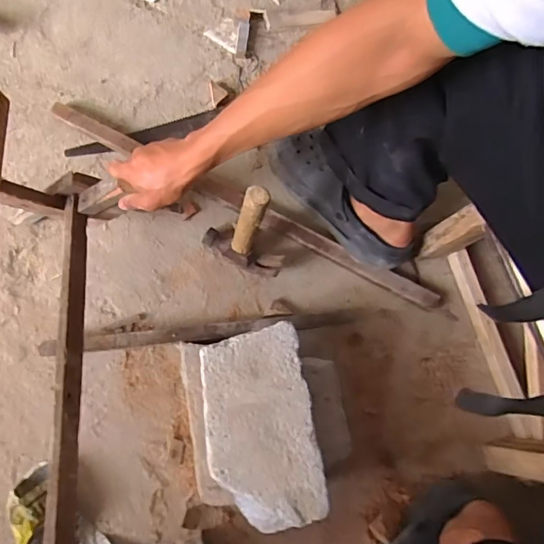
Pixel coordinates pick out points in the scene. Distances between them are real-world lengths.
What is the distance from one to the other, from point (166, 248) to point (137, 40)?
1.392 ft

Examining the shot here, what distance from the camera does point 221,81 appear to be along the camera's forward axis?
82.3cm

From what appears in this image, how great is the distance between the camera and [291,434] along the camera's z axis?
1.869 ft

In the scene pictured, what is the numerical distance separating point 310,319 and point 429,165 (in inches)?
10.87

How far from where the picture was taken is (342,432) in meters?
0.663

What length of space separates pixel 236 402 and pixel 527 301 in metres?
0.307

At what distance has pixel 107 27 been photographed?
81.4 cm

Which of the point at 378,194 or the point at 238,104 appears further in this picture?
the point at 378,194

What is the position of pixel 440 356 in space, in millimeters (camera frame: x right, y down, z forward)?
(236, 114, 773)

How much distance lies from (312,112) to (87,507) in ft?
1.856

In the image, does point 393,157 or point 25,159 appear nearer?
point 393,157

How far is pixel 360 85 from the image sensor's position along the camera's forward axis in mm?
389

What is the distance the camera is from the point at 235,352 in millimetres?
581

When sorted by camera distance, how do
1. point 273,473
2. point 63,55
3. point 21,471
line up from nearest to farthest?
point 273,473 → point 21,471 → point 63,55

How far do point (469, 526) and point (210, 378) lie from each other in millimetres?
329

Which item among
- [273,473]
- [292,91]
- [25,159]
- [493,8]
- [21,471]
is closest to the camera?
[493,8]

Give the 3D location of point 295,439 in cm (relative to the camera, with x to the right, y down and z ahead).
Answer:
(1.8, 17.9, 57.0)

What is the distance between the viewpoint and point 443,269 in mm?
806

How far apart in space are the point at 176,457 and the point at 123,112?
54.9 cm

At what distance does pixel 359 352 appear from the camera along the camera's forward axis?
74.0 centimetres

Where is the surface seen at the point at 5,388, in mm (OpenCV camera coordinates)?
(-375, 160, 637)

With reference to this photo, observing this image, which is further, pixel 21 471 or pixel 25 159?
pixel 25 159

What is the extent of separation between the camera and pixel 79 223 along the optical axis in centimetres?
59.9
